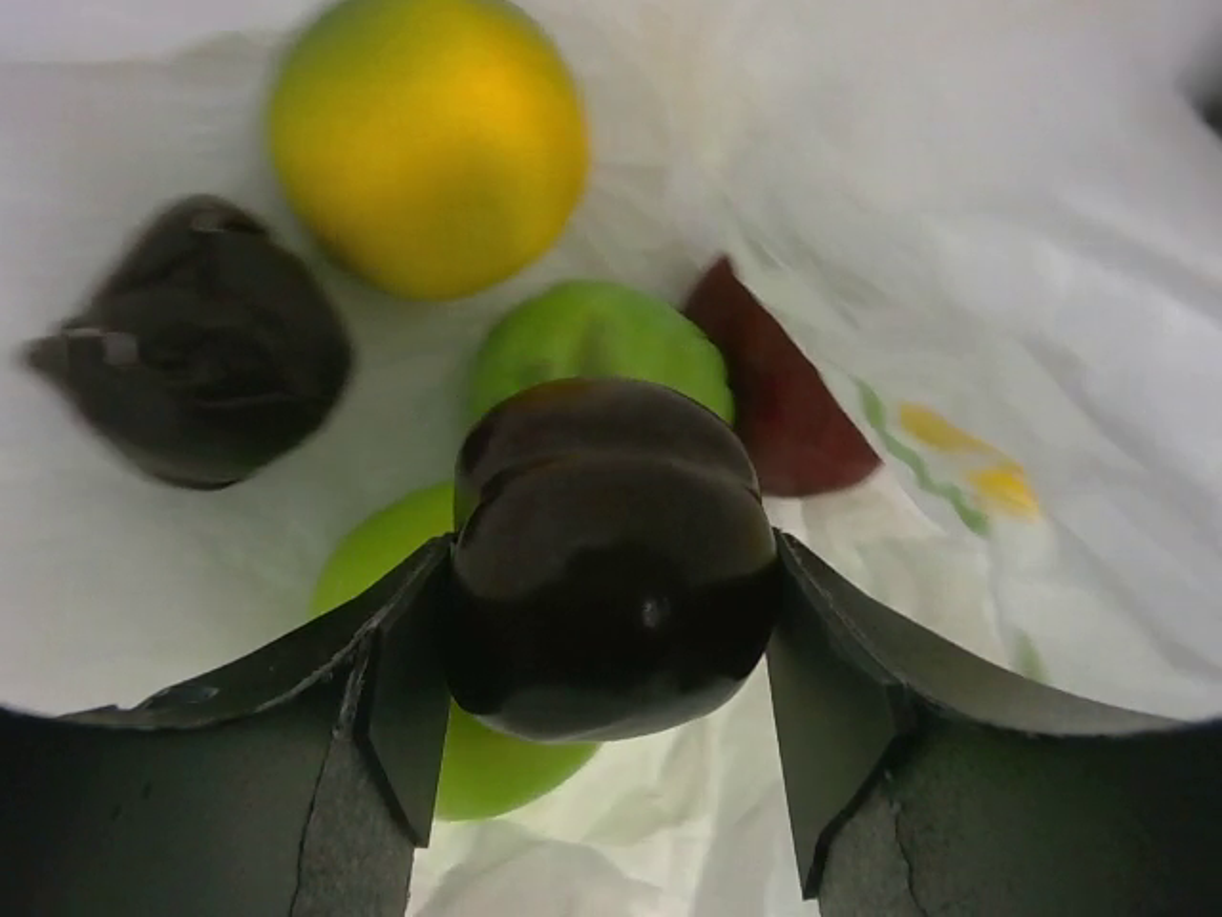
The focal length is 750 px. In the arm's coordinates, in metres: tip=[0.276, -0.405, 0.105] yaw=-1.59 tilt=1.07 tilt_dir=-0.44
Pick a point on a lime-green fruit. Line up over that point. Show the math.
Lime-green fruit: pixel (655, 352)
Spot straight below the gripper: (613, 555)
Error right in the image ≈ 0.036 m
Error up in the image ≈ 0.050 m
Image right, in the arm's axes = (cos(yaw), sin(yaw)) = (cos(-1.59), sin(-1.59)) = (-0.019, -1.000)
Image up, in the arm's axes = (-sin(yaw), cos(yaw)) = (1.000, -0.019)
Move = error right × image right + error up × image up = 0.036 × (-0.019, -1.000) + 0.050 × (1.000, -0.019) = (0.049, -0.037) m
Target = tip + move = (0.276, -0.405) + (0.049, -0.037) = (0.325, -0.442) m
Distance to move = √(0.049² + (-0.037)²) = 0.061 m
Lined up already (within 0.02 m)? 0.061 ≥ 0.02, so no
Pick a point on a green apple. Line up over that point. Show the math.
Green apple: pixel (493, 772)
Spot straight below the gripper: (613, 555)
Error right in the image ≈ -0.010 m
Error up in the image ≈ -0.049 m
Image right, in the arm's axes = (cos(yaw), sin(yaw)) = (cos(-1.59), sin(-1.59)) = (-0.019, -1.000)
Image up, in the arm's axes = (-sin(yaw), cos(yaw)) = (1.000, -0.019)
Move = error right × image right + error up × image up = -0.010 × (-0.019, -1.000) + (-0.049) × (1.000, -0.019) = (-0.049, 0.011) m
Target = tip + move = (0.276, -0.405) + (-0.049, 0.011) = (0.227, -0.394) m
Distance to move = √((-0.049)² + 0.011²) = 0.050 m
Lined up already (within 0.02 m)? 0.050 ≥ 0.02, so no
